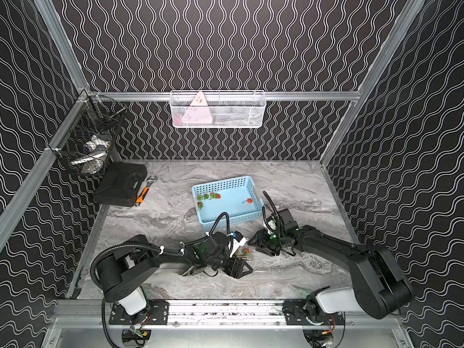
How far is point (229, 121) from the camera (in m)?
0.913
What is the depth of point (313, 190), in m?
1.095
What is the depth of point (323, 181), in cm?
113.4
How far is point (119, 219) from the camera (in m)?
0.995
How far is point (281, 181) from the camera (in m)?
1.135
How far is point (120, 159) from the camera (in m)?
1.246
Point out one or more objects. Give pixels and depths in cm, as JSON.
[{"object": "orange handled wrench", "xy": [150, 179], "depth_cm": 112.5}, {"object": "white items in corner basket", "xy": [97, 149], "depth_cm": 88.2}, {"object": "pink triangular object", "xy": [199, 112], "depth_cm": 87.5}, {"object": "black wire corner basket", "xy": [91, 129], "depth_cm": 102.0}, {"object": "black plastic case", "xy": [120, 184], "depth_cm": 105.1}]
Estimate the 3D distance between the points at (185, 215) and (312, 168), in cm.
74.7
